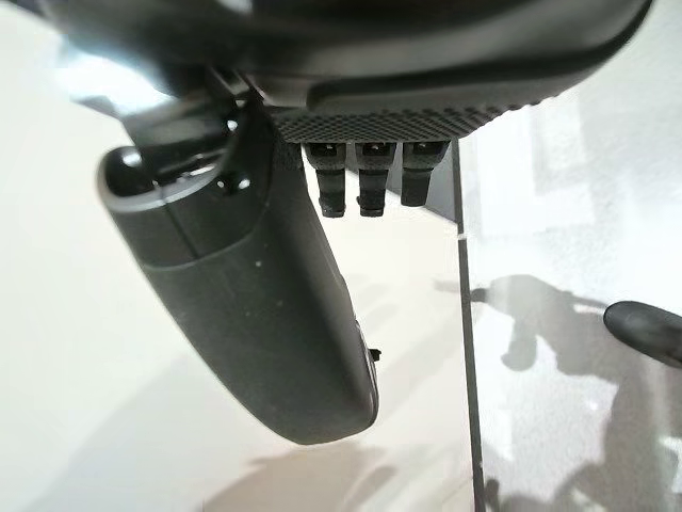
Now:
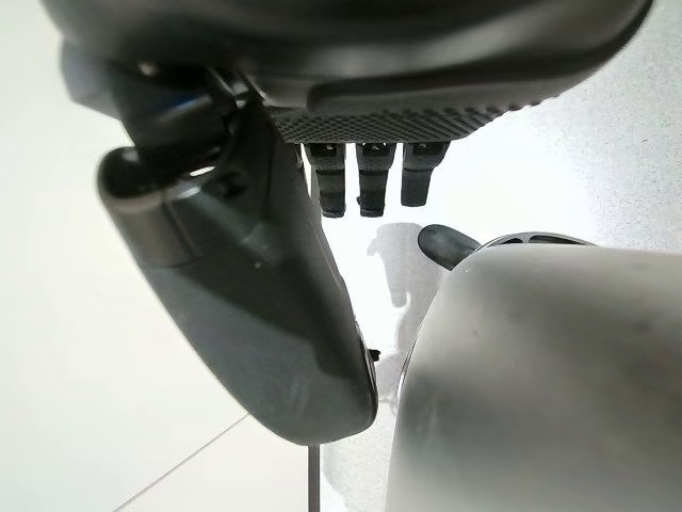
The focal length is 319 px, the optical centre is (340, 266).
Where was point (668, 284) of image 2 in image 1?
out of view
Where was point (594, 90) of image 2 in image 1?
out of view
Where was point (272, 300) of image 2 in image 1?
on the gripper
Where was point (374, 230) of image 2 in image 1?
[539, 299]
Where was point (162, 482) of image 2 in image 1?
out of view
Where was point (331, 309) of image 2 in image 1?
on the gripper
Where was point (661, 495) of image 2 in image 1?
out of view
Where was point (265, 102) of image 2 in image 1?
on the gripper
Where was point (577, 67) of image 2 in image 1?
on the gripper
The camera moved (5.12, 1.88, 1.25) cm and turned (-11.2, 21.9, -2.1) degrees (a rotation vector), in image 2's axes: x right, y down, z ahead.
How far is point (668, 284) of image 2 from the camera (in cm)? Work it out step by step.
Same point in image 1: out of view, so can't triangulate
Estimated depth ≈ 8.6 cm
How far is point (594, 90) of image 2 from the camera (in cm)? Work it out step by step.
Same point in image 1: out of view, so can't triangulate
Estimated depth ≈ 59.4 cm
